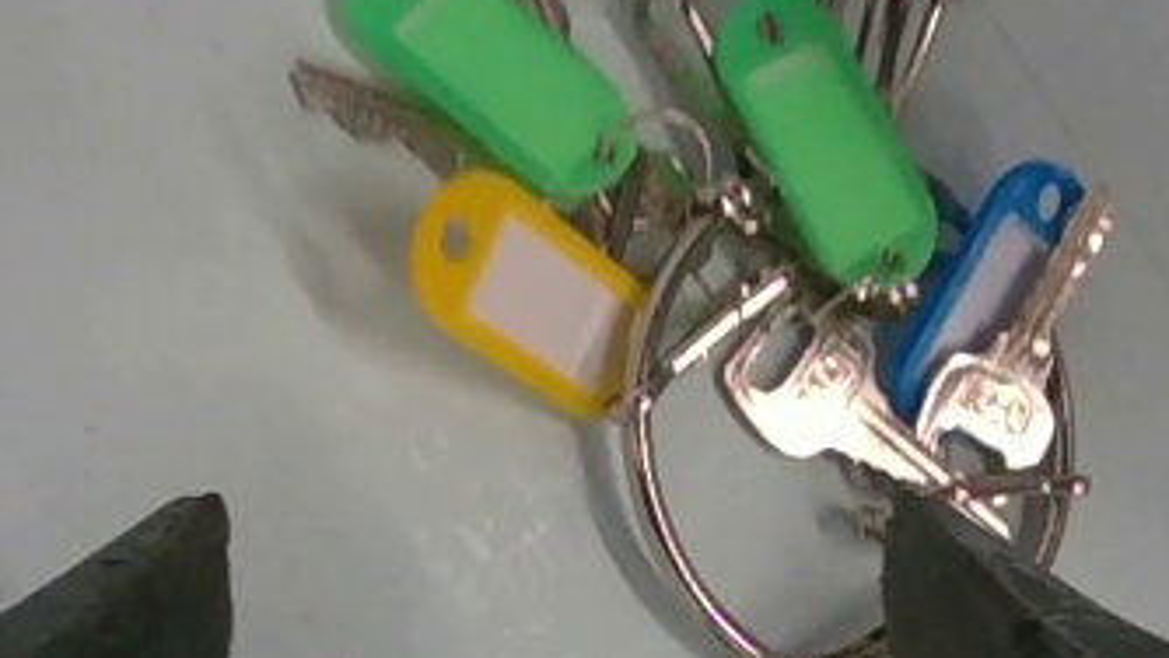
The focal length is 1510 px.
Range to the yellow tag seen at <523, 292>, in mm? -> Close to 203 millimeters.
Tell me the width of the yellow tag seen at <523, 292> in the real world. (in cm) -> It measures about 2.1 centimeters.
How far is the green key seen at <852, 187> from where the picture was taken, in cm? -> Somewhere near 22.3 centimeters.
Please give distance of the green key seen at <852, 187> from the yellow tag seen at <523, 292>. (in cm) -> roughly 5.5 centimeters
